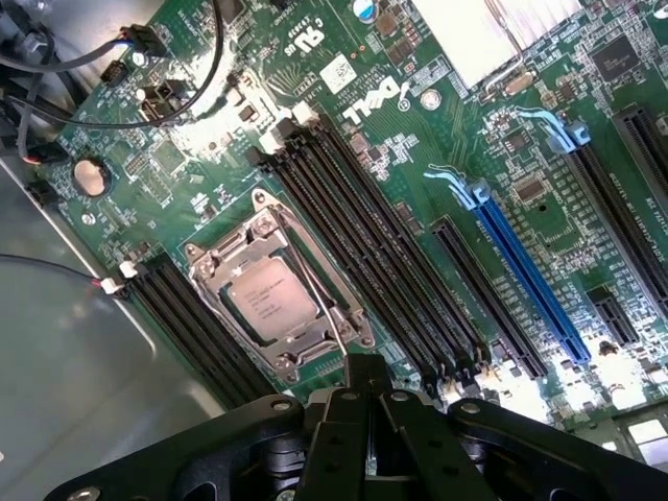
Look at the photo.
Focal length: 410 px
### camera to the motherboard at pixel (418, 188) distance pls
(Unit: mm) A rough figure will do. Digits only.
188

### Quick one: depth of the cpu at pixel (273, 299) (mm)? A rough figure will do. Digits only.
221

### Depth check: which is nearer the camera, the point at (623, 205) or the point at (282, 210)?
point at (623, 205)

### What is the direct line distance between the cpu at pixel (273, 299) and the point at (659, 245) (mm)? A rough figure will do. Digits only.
178

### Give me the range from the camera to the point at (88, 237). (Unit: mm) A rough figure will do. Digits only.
253

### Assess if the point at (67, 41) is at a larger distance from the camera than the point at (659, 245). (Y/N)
Y

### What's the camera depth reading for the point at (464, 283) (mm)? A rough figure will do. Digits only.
199

